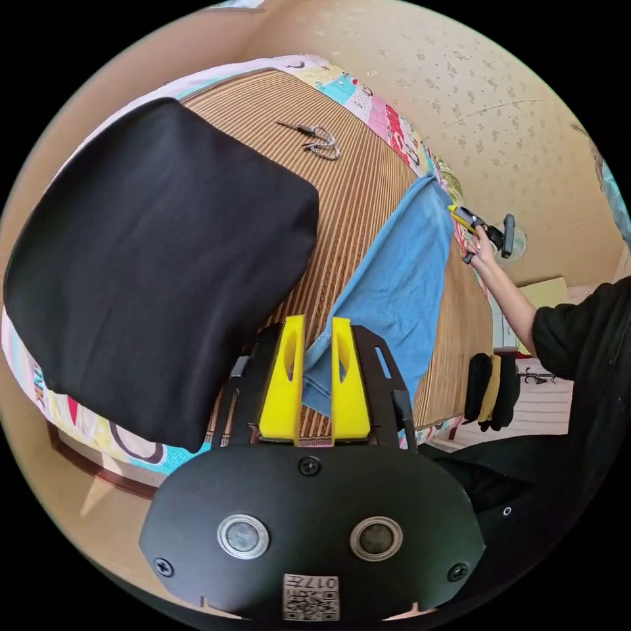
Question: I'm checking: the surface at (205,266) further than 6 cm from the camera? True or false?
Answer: true

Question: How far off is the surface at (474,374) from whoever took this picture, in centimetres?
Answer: Maybe 66.9 cm.

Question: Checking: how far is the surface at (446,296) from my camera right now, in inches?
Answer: Estimated at 20.9 in.

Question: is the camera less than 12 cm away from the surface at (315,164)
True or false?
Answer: false

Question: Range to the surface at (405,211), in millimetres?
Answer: Close to 401 mm.

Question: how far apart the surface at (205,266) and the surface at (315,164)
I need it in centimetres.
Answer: My estimate is 29.7 cm.

